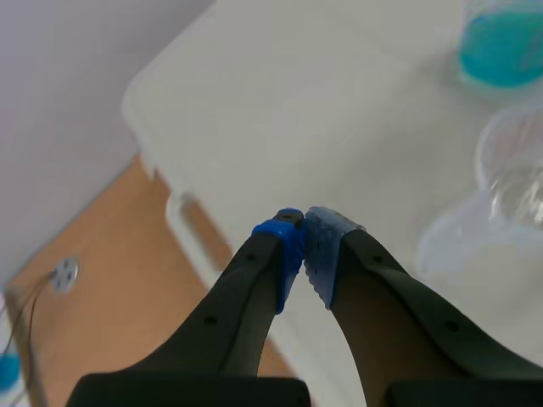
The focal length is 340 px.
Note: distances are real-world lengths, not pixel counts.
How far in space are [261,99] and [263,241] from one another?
29.5 cm

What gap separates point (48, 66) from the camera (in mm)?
514

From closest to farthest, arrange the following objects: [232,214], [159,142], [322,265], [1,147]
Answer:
1. [322,265]
2. [232,214]
3. [159,142]
4. [1,147]

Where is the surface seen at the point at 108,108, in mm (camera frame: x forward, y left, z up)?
(612, 307, 189)

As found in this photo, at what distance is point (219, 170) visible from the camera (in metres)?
0.350

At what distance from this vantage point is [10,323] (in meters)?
0.654

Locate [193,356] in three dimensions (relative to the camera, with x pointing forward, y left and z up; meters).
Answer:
(0.059, 0.014, -0.026)

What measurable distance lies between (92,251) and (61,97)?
0.294 m

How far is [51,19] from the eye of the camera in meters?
0.480

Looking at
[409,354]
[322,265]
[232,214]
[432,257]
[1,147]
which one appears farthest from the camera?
[1,147]

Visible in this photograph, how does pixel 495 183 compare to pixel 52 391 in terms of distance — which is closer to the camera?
pixel 495 183

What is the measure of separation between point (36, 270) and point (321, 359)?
0.699 m

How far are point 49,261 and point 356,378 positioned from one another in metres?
0.697

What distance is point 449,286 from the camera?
24.5 cm

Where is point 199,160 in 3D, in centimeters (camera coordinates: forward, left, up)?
(36.3, 8.1, 5.4)

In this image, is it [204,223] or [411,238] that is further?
[204,223]

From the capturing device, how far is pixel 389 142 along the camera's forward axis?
0.987ft

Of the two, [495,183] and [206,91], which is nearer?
[495,183]

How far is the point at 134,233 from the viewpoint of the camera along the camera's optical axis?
64.1cm

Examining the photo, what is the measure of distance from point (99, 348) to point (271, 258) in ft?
2.021

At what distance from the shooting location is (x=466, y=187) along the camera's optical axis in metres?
0.265

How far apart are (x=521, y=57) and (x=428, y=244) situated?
0.164m

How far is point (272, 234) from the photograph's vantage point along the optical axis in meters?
0.107
